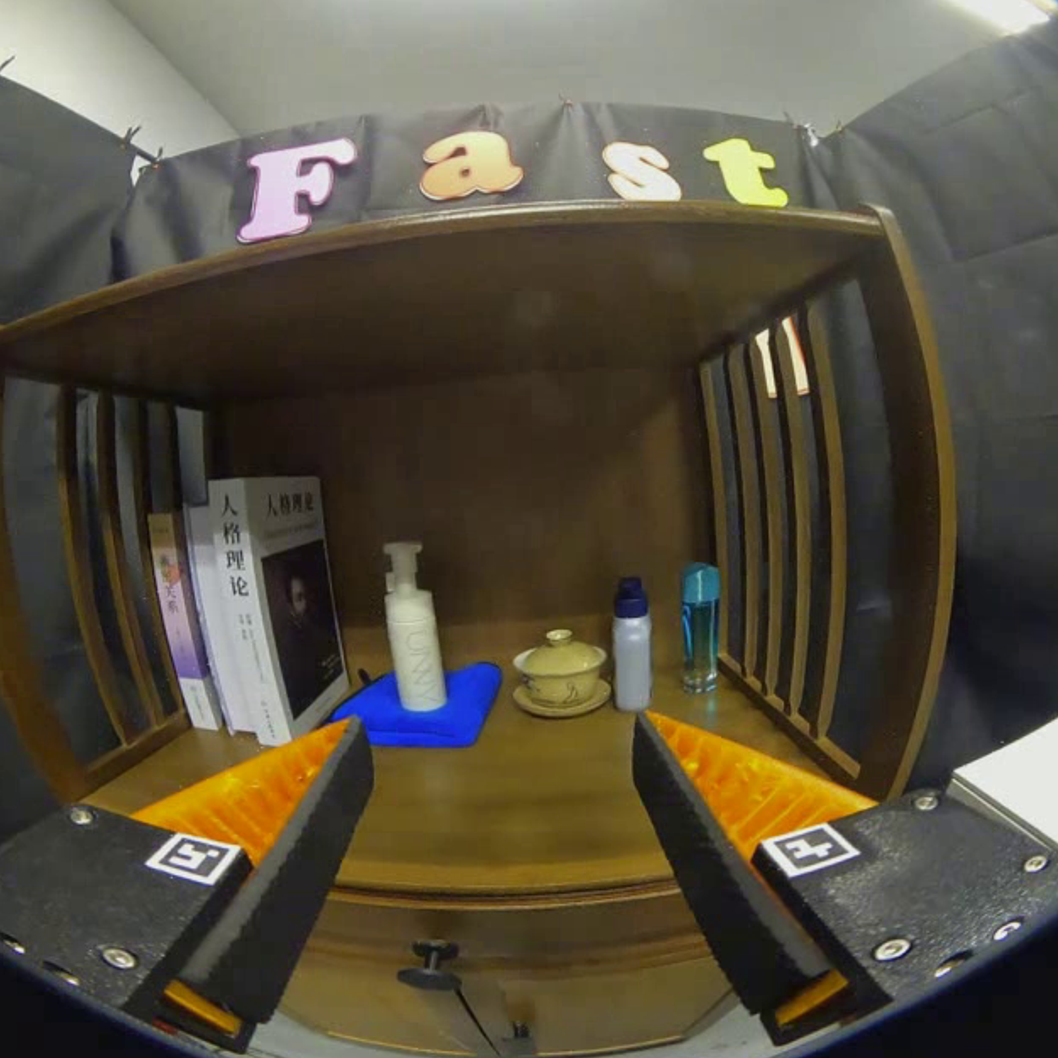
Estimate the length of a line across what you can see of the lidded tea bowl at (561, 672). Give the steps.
Real size ≈ 7.1 cm
Edge pixels: (518, 674), (603, 674)
Apparent size = 603 - 518 = 85 px
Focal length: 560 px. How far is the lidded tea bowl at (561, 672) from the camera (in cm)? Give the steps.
Depth = focal length · real size / apparent size = 560 · 7.1 / 85 = 46.8 cm
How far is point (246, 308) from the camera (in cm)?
27.6
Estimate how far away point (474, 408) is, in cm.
55.3
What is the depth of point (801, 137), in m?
1.074
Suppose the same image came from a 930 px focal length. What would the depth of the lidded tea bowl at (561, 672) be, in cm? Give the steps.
Depth = focal length · real size / apparent size = 930 · 7.1 / 85 = 77.7 cm
